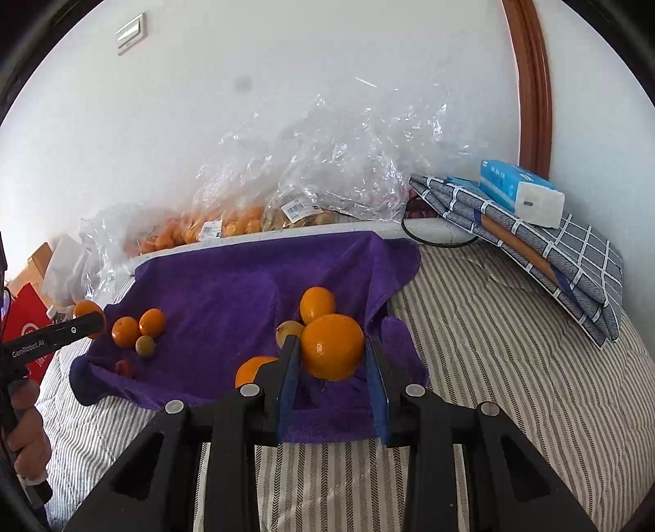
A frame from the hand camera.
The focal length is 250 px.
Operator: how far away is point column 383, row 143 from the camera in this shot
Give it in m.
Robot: Depth: 0.26 m.
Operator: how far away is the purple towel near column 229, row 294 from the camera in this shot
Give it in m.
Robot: Depth: 0.27 m.
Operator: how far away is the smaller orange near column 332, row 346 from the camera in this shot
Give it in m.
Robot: Depth: 0.11 m.
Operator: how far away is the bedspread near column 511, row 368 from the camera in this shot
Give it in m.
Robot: Depth: 0.16 m.
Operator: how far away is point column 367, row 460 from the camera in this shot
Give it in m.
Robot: Depth: 0.13 m.
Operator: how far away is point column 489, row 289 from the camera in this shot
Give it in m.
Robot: Depth: 0.23 m.
